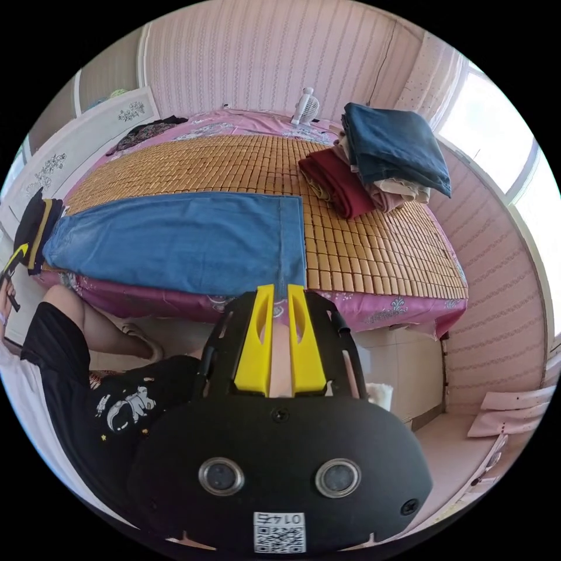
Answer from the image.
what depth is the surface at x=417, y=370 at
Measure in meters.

0.929 metres

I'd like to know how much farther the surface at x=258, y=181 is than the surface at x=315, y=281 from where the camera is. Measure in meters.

0.137 metres

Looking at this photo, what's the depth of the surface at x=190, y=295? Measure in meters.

0.352 metres

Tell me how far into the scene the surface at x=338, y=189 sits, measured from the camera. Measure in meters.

0.423 metres

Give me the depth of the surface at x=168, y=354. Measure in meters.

0.818 metres

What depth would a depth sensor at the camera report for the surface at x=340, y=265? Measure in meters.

0.392 metres

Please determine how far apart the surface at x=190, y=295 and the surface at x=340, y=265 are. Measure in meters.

0.372 metres

